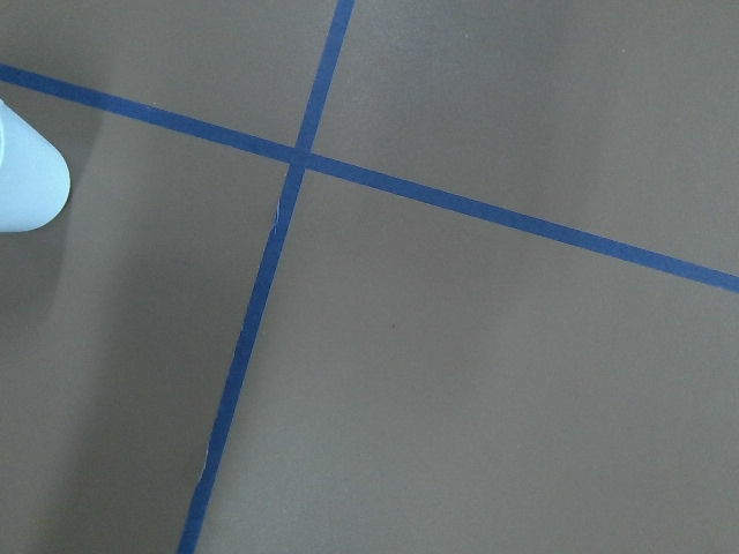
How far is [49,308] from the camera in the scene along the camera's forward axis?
0.32 m

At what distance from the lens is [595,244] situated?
0.34 m

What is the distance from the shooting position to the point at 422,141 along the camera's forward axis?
33.4 cm

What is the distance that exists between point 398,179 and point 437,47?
3.43 inches

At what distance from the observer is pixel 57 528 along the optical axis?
1.029 feet

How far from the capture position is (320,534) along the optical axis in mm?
324

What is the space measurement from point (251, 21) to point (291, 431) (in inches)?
9.96

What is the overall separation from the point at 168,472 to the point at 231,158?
0.19 meters

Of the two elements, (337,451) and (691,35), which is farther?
(691,35)

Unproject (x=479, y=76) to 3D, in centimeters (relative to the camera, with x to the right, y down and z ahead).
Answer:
(7.0, -12.6, 33.7)

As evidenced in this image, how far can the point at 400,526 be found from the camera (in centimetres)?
32.7

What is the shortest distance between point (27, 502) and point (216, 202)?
210mm

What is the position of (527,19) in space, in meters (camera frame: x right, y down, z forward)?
(0.101, -0.164, 0.340)

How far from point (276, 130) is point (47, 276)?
0.531 ft

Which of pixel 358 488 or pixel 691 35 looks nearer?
pixel 358 488

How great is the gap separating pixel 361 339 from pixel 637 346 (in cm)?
17.6

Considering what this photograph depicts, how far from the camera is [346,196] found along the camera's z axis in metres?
0.33

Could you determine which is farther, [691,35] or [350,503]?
[691,35]

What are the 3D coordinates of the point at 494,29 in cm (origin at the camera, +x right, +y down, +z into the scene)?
(8.0, -15.6, 33.9)

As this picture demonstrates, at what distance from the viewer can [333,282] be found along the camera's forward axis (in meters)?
0.33

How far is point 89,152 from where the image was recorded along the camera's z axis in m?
0.32
